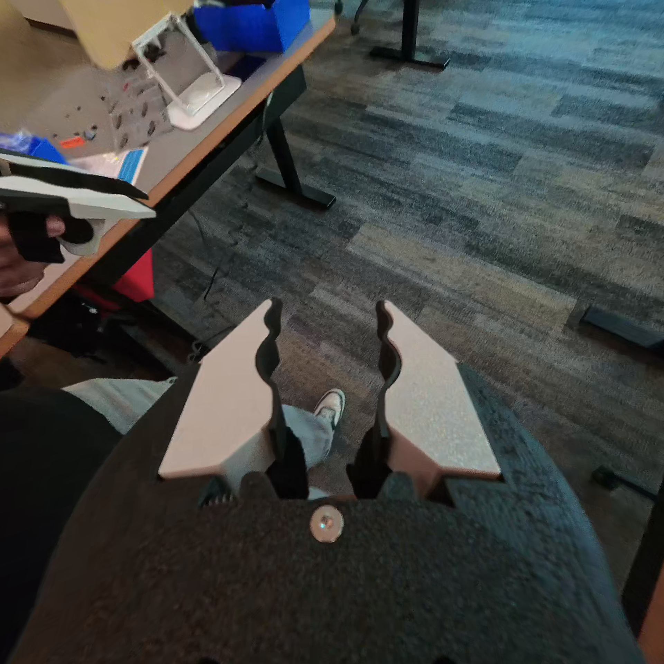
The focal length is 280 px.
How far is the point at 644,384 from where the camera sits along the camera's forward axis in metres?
1.01

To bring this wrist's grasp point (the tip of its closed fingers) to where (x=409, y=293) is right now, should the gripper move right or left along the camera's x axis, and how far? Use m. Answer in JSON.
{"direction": "right", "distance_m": 0.360}

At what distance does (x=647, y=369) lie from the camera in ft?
3.37

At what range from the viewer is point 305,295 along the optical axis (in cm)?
138.5

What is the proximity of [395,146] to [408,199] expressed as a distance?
42.3 cm

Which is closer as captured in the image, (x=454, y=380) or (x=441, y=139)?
(x=454, y=380)

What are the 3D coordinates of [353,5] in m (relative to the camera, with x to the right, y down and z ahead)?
(0.182, -2.704, 2.304)

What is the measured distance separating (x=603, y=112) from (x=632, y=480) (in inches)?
71.94

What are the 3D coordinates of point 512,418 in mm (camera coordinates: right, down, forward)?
(49, 23, 75)

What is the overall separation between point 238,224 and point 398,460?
1.79 meters

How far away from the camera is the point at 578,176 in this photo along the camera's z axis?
1.37 metres

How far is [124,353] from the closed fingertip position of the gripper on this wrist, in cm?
164.6

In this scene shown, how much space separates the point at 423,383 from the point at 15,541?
0.25m

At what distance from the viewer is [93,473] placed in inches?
8.33

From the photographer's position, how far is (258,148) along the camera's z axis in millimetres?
1851

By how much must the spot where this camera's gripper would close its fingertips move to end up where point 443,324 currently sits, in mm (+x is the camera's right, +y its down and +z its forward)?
(489, -17, 1062)

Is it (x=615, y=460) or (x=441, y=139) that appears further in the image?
(x=441, y=139)

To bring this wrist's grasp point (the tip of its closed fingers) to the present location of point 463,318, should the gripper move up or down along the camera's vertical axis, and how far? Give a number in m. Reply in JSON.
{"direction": "up", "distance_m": 0.043}

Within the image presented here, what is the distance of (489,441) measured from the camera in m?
0.07

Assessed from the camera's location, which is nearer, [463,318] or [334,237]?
[463,318]

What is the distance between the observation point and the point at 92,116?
894 mm

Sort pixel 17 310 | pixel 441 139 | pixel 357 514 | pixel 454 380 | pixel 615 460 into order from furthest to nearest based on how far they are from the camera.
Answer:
1. pixel 441 139
2. pixel 615 460
3. pixel 17 310
4. pixel 454 380
5. pixel 357 514

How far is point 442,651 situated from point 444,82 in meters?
2.50

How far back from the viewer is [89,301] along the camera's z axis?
4.230 ft

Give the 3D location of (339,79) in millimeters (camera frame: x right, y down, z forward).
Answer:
(53, -1804, 1987)

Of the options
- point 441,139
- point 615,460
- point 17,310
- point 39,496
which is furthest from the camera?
point 441,139

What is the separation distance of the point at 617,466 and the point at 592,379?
0.29 metres
